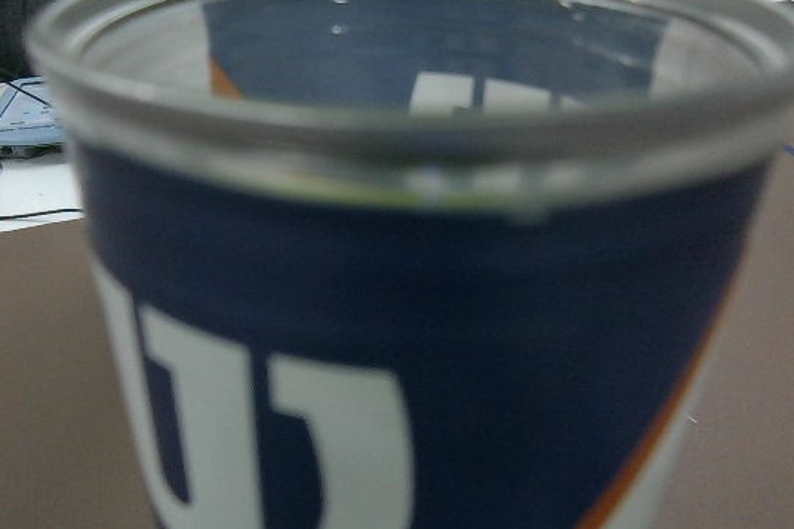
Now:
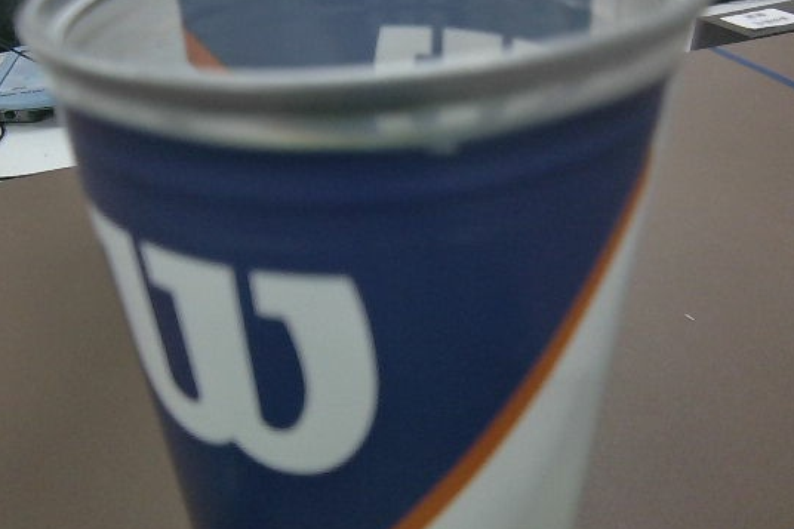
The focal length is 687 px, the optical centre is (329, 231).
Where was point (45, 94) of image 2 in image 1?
[43, 129]
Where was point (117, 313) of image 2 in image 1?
[103, 389]
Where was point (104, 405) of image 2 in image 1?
[84, 497]
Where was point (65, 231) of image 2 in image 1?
[54, 293]
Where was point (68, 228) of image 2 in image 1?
[57, 289]
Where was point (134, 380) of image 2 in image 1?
[117, 468]
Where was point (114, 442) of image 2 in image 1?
out of view
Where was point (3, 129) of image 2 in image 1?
out of view
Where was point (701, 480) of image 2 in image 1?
out of view
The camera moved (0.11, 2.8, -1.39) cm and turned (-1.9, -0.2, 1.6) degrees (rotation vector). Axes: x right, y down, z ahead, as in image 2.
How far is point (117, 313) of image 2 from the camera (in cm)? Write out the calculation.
Match in image 1: (103, 389)
Lens distortion: small
Without the rotation = (103, 389) rotated by (1.9, 0.2, -1.6) degrees = (111, 371)
Shift in y = 371 - 313 = 58 px
Pixels from centre = 371 - 231 = 140 px
Depth = (focal length × move down - pixels from centre × move ahead) / shift = (687 × 2.8 - 140 × (-1.39)) / 58 = (1923.6 - (-194.6)) / 58 = 2118.2 / 58 = 36.5 cm
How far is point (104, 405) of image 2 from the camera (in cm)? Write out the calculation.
Match in image 1: (84, 497)
Lens distortion: small
Without the rotation = (84, 497) rotated by (1.9, 0.2, -1.6) degrees = (97, 477)
Shift in y = 477 - 405 = 72 px
Pixels from centre = 477 - 231 = 246 px
Depth = (focal length × move down - pixels from centre × move ahead) / shift = (687 × 2.8 - 246 × (-1.39)) / 72 = (1923.6 - (-341.94)) / 72 = 2265.54 / 72 = 31.5 cm
